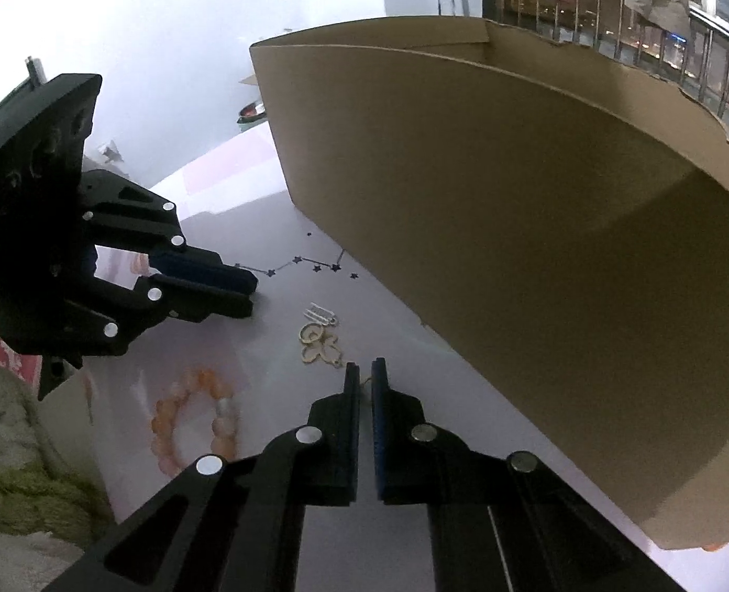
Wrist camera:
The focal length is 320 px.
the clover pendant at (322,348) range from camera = 0.144 meters
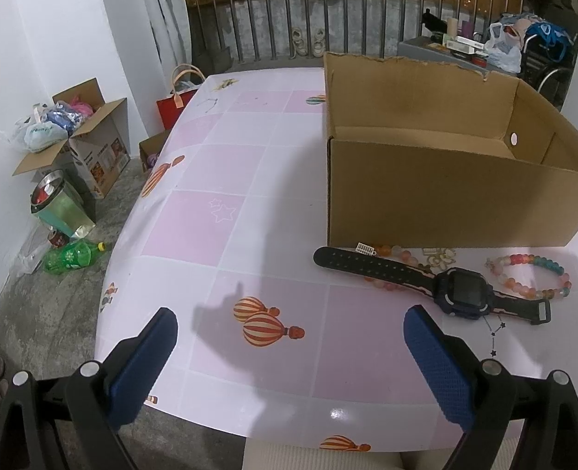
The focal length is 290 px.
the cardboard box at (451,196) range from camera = 0.189 meters
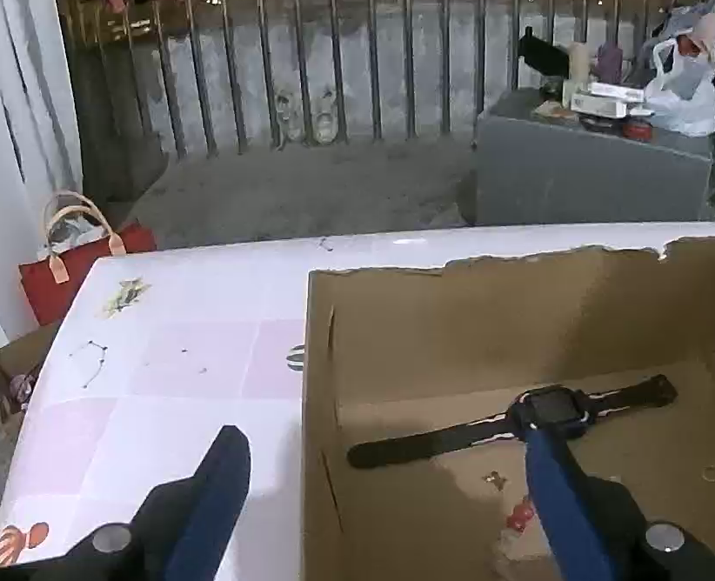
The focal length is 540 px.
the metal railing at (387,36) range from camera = 2.021 meters
